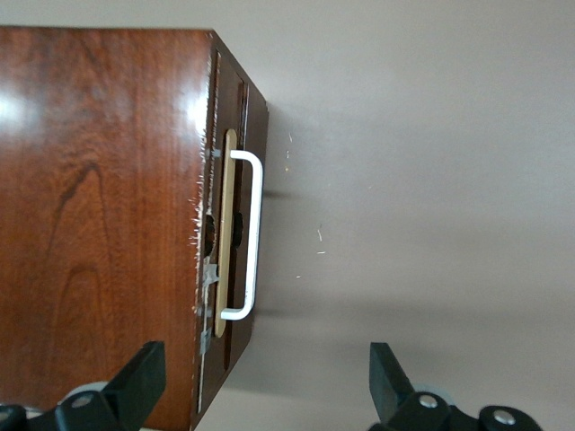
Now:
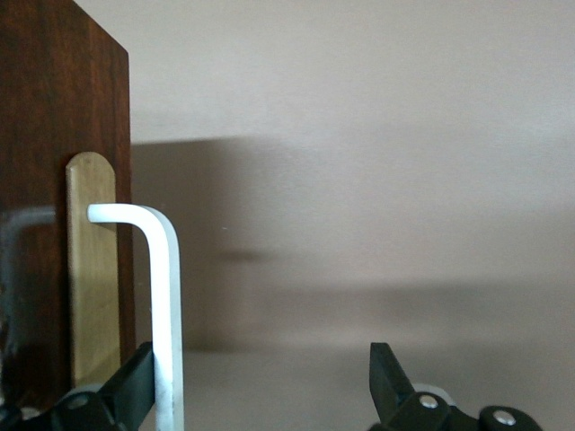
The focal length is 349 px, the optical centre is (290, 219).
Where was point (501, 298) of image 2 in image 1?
[531, 247]
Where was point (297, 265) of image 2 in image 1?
[412, 214]
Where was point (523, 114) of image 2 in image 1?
[562, 141]
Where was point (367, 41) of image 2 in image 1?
[474, 85]
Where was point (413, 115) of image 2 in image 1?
[495, 134]
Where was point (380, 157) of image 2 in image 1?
[471, 156]
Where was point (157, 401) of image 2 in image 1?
on the gripper
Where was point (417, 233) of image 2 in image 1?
[487, 204]
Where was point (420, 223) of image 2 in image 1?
[489, 198]
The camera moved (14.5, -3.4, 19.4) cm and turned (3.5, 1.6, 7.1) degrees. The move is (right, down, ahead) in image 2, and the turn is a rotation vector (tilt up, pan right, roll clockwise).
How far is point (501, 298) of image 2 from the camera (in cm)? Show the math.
Same point in image 1: (531, 247)
Lens distortion: small
Corrected for the turn = (531, 247) rotated by (-3.5, -1.6, -7.1) degrees = (521, 239)
Disparity in y = 239 - 298 = -59 px
Pixels from centre = 239 - 219 = 20 px
Depth = (focal length * move down - pixels from centre * move ahead) / disparity = (349 * (-3.4) - 20 * 19.4) / (-59) = (-1186.6 - 388) / (-59) = -1574.6 / (-59) = 26.7 cm
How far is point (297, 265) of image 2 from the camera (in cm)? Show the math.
Same point in image 1: (412, 214)
Lens distortion: small
Corrected for the turn = (412, 214) rotated by (-3.5, -1.6, -7.1) degrees = (401, 221)
Disparity in x = 401 - 297 = 104 px
Pixels from centre = 401 - 290 = 111 px
Depth = (focal length * move right - pixels from centre * move ahead) / disparity = (349 * 14.5 - 111 * 19.4) / 104 = (5060.5 - 2153.4) / 104 = 2907.1 / 104 = 28.0 cm
